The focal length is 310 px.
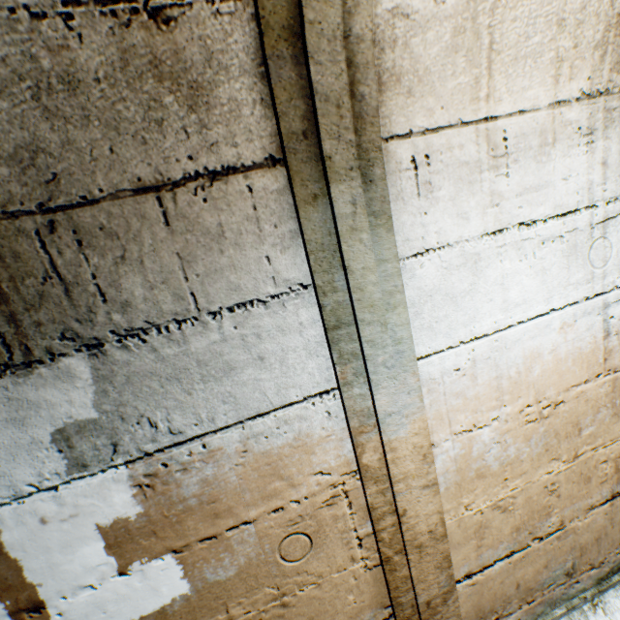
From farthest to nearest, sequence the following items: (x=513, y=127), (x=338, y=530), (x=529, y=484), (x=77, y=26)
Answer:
(x=529, y=484) → (x=338, y=530) → (x=513, y=127) → (x=77, y=26)

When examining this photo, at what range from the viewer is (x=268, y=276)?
0.86m

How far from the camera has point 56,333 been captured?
76 cm

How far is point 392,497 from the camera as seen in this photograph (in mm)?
1044

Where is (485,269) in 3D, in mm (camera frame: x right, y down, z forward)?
(580, -133, 1022)

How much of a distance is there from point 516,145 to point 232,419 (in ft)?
3.94

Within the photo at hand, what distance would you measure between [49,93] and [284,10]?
20.2 inches

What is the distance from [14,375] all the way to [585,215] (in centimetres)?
178

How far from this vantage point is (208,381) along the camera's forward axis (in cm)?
87

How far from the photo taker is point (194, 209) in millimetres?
773

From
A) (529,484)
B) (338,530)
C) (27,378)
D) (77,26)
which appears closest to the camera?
(77,26)

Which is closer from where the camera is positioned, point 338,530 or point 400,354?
point 400,354

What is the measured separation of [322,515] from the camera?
3.40 ft

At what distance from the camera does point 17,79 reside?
0.61 meters

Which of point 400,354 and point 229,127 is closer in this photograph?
point 229,127

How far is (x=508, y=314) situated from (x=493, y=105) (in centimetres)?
65

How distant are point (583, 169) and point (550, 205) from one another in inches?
6.6

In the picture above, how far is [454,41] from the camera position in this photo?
0.81m

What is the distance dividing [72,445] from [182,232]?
63 cm

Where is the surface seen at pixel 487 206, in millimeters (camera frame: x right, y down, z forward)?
(564, -327, 983)

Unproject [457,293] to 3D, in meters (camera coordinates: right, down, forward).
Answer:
(0.48, -0.06, 1.01)

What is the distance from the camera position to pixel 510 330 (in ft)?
3.58

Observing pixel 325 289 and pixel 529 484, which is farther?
pixel 529 484
